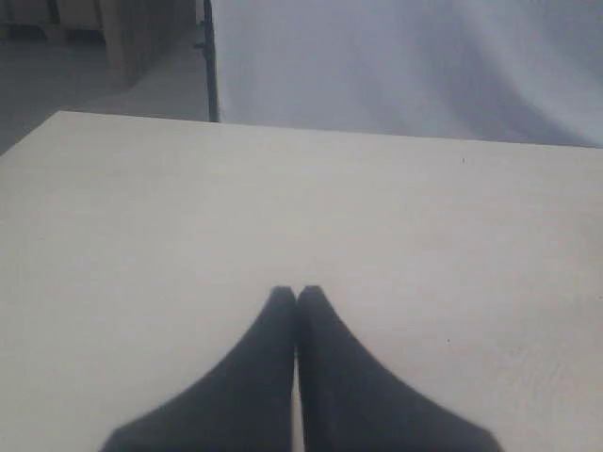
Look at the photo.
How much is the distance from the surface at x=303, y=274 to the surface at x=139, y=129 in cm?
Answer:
approximately 35.1 cm
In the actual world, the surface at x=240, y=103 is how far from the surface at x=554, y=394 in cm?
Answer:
approximately 80.4 cm
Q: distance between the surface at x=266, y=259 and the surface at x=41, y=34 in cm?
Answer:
approximately 342.1 cm
